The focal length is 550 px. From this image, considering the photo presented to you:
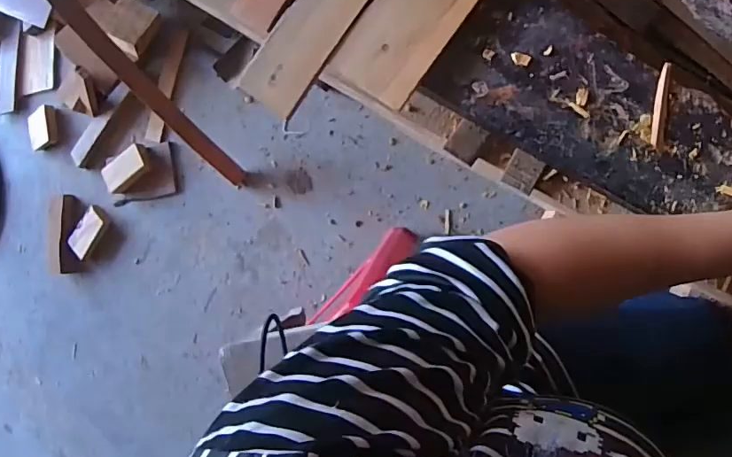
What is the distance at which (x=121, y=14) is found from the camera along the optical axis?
46.18 inches

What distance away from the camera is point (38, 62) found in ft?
4.291

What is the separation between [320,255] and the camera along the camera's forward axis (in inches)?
48.03

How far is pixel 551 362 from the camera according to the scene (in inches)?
19.18

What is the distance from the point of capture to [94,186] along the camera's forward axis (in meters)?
1.289

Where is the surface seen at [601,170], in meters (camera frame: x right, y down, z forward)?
(0.216, -0.051, 0.466)

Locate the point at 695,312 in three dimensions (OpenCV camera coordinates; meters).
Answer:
(0.418, 0.122, 0.611)

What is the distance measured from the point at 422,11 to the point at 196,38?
0.923 m

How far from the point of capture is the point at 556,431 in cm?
24.2

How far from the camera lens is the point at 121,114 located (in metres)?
1.255

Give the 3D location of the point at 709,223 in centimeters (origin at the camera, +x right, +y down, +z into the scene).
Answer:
(25.7, 0.2, 35.4)

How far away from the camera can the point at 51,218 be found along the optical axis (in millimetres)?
1283

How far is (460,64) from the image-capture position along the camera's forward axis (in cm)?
47.9
